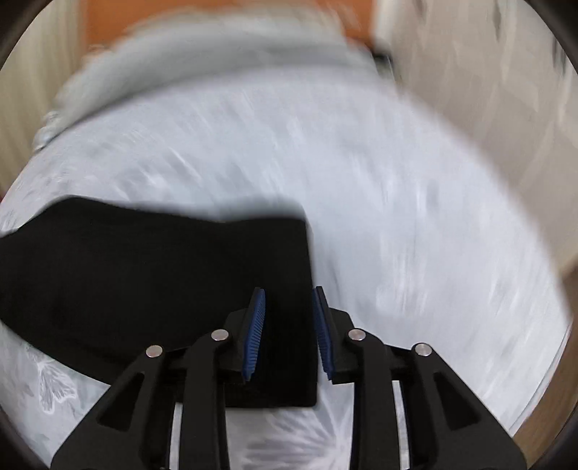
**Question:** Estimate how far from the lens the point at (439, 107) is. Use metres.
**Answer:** 1.056 m

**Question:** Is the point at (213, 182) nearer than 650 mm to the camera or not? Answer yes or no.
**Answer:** yes

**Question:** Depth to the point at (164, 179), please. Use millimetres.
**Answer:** 282 mm

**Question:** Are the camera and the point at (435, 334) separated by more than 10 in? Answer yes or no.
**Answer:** no

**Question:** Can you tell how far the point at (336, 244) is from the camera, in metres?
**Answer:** 0.221 m

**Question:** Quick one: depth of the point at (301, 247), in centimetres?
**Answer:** 18.0 cm

